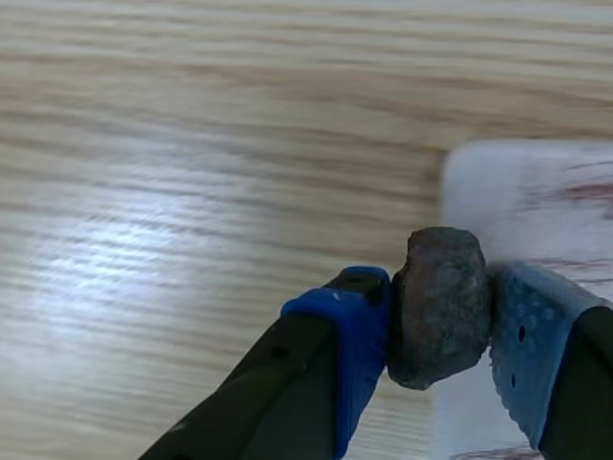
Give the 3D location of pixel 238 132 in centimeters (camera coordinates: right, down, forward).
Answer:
(-1.4, -2.0, 13.1)

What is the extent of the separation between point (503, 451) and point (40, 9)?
0.441 ft

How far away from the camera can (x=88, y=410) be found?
184mm

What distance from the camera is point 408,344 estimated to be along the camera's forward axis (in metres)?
0.122

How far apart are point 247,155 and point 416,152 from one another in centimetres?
3.6

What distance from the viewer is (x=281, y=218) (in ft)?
0.446

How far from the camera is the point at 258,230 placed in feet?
0.456

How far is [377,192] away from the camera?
0.126 m

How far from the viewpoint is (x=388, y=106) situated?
11.8 cm

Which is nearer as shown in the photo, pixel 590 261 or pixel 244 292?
pixel 590 261

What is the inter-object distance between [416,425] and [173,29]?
0.349 feet

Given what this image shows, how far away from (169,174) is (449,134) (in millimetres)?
63

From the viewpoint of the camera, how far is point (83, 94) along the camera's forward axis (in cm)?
13.8

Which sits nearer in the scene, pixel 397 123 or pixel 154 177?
pixel 397 123

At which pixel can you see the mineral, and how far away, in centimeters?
(437, 305), 11.9 centimeters

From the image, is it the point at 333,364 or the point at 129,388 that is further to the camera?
the point at 129,388

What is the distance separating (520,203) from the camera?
0.349 feet

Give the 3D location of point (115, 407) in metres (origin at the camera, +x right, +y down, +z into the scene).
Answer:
(-0.056, 0.052, 0.179)
